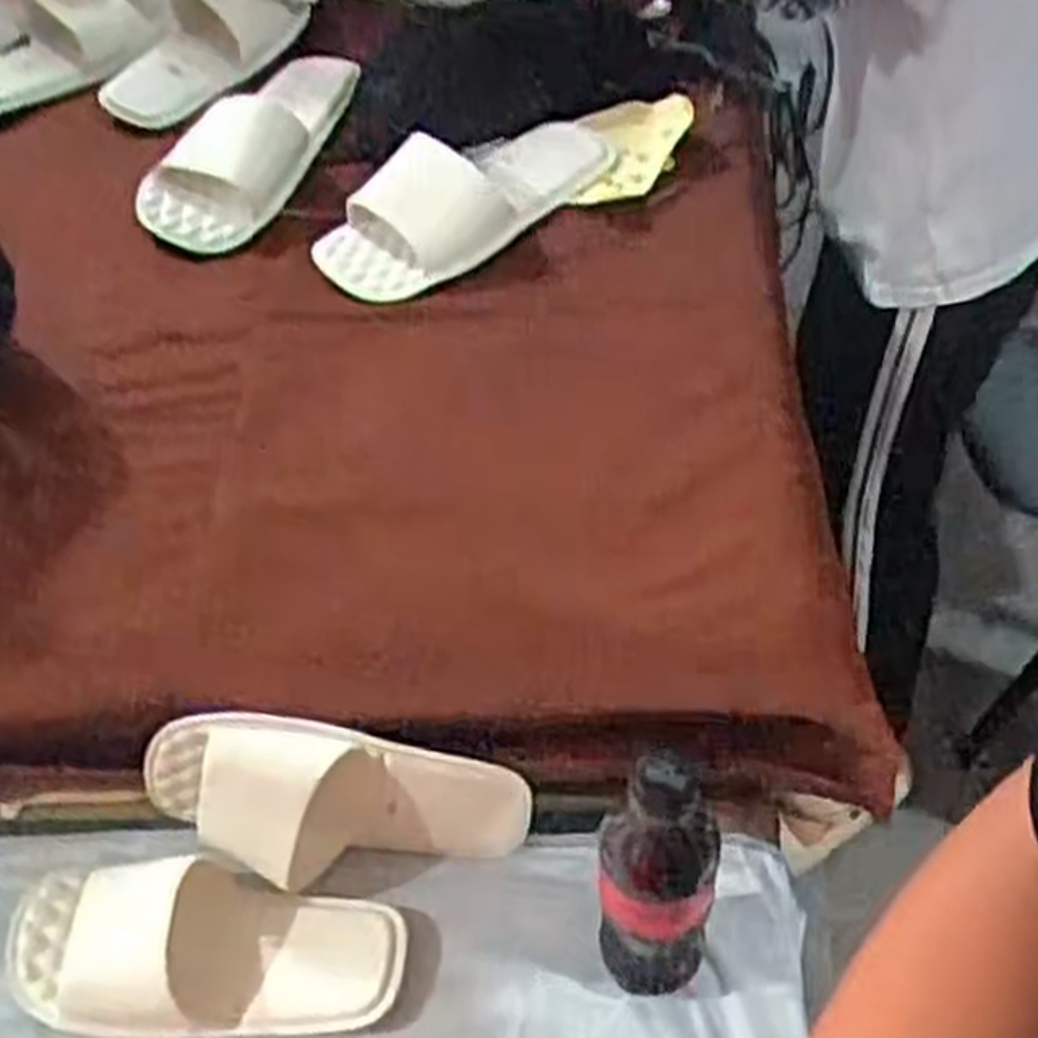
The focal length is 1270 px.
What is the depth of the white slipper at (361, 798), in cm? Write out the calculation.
Edges: (144, 759), (527, 838)
Real size across the line of sight ≈ 24.3 cm
Size in pixels = sqrt((527 - 144)^2 + (838 - 759)^2) = 391 px
Distance from the camera = focal length * real size / size in pixels = 1270 * 24.3 / 391 = 78.9 cm
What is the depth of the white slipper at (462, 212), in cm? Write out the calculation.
Edges: (336, 288), (570, 121)
Real size across the line of sight ≈ 23.0 cm
Size in pixels = sqrt((570 - 336)^2 + (288 - 121)^2) = 287 px
Distance from the camera = focal length * real size / size in pixels = 1270 * 23.0 / 287 = 101.8 cm
